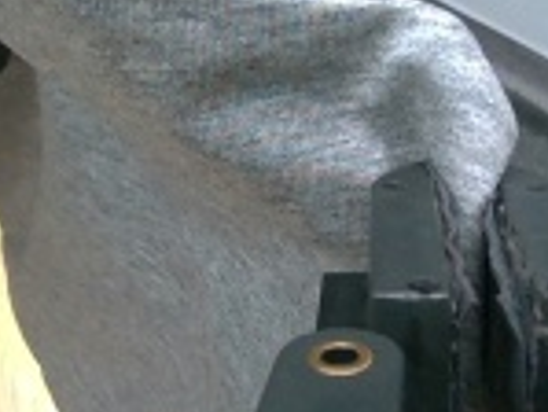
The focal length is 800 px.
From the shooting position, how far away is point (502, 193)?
9.1cm

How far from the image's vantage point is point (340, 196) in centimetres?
10.3

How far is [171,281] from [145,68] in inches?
2.70

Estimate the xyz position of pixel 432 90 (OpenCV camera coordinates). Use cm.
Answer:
(1.9, -1.4, 9.3)

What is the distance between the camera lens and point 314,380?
0.217 ft

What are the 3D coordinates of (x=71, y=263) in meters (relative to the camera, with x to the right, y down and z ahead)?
(-0.048, 0.014, 0.205)

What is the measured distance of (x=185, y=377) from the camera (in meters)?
0.181

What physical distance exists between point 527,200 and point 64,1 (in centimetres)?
6.9

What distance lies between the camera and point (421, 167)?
0.095 meters

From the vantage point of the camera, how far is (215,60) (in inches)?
4.08

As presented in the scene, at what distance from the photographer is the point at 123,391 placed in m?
0.212

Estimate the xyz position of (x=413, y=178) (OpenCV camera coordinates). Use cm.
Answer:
(1.7, -0.3, 9.4)

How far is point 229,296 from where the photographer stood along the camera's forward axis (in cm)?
15.0

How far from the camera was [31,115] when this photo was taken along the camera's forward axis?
0.643ft
